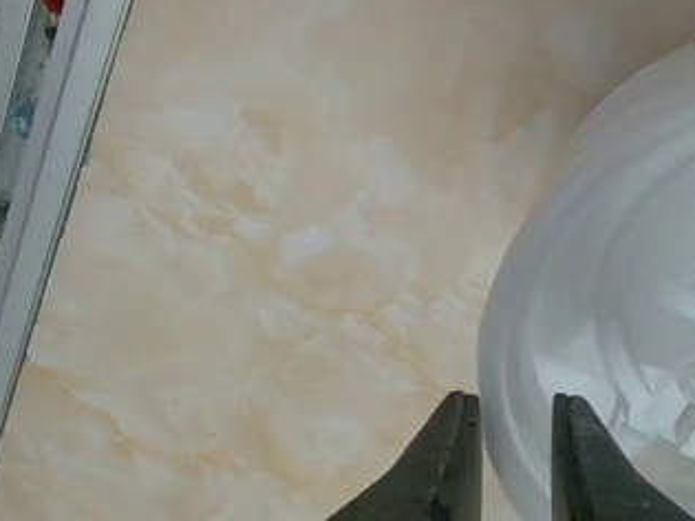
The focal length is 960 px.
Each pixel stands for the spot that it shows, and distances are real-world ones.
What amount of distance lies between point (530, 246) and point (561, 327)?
0.052 feet

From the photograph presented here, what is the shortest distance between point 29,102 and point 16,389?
80 millimetres

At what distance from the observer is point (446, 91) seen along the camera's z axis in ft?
0.648

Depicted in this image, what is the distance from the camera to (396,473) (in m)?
0.109

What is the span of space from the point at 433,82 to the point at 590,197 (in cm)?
6.6

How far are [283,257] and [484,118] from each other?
61 millimetres

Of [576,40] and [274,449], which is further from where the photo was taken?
[274,449]

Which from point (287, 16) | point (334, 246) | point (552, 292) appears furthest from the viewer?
point (334, 246)

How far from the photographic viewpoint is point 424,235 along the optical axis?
214 mm

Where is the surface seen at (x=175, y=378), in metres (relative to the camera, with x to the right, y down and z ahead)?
(-0.043, 0.031, 0.260)

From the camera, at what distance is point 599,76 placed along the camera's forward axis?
18.4 cm

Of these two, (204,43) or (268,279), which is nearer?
(204,43)

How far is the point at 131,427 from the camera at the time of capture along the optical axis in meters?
0.274

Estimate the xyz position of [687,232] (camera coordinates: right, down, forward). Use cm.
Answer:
(5.3, -0.4, 14.3)

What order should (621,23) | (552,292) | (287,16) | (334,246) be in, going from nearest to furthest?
(552,292) → (621,23) → (287,16) → (334,246)

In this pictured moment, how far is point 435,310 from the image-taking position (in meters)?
0.222

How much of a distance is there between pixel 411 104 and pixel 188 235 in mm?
67

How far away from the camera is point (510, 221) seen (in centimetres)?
20.5

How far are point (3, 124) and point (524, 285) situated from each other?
197 mm

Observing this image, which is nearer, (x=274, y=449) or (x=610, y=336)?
(x=610, y=336)

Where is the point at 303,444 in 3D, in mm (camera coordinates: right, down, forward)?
(-10, 48, 255)

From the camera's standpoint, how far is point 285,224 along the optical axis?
0.742ft

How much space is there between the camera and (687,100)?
0.133 metres
